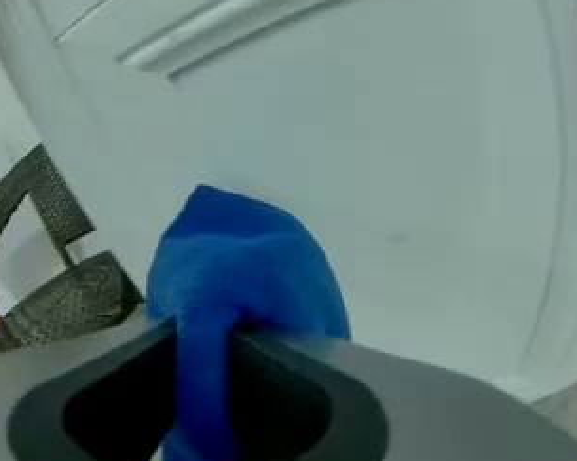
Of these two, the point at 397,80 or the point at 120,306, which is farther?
the point at 120,306

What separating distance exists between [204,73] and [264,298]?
0.105 m

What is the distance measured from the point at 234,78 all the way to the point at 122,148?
74mm

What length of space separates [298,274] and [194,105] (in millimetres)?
93

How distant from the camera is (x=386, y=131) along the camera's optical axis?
0.138m

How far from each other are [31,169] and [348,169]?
0.753m

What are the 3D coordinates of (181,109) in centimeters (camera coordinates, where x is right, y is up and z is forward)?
(-5.1, 6.0, 12.6)

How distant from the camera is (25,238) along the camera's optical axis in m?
0.645

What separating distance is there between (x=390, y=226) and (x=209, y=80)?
12.6 cm

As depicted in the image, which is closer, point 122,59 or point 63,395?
point 63,395

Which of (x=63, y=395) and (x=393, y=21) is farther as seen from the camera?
(x=393, y=21)

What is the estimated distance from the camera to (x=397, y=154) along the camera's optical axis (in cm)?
14.4

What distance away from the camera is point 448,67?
120 millimetres

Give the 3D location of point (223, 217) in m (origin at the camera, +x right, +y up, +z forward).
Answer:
(-0.030, 0.006, 0.132)

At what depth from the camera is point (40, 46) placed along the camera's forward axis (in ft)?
0.318

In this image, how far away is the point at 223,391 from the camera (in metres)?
0.101

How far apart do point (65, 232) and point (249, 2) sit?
0.711 meters

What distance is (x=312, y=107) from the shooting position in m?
0.130

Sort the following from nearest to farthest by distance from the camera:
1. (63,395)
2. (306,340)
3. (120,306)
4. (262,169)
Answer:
(63,395), (306,340), (262,169), (120,306)

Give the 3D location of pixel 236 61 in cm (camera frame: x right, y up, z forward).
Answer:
(-2.1, 7.8, 11.7)

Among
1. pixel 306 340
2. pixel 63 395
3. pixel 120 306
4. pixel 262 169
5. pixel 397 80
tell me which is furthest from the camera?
pixel 120 306

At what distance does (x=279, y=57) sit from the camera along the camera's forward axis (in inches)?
4.60

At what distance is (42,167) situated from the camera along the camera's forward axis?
0.511 meters
